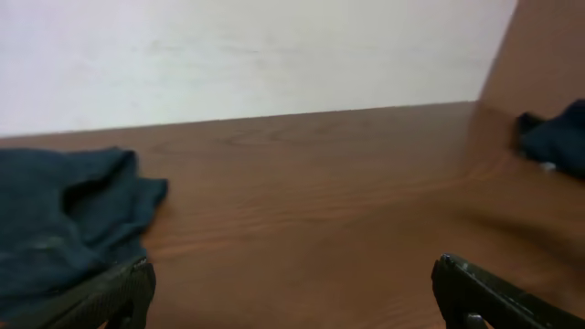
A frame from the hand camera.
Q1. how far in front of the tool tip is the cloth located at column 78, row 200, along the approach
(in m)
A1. Only counting the approach direction, the cloth located at column 78, row 200 is forward of the fingertip plane by 0.177 m.

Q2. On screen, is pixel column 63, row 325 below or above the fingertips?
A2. In the picture, pixel column 63, row 325 is below the fingertips.

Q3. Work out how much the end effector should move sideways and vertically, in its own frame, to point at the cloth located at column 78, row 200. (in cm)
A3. The sideways and vertical offset from the gripper's axis to the cloth located at column 78, row 200 is 21.6 cm left and 8.9 cm down.

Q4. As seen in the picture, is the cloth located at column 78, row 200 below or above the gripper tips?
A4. The cloth located at column 78, row 200 appears above the gripper tips in the picture.

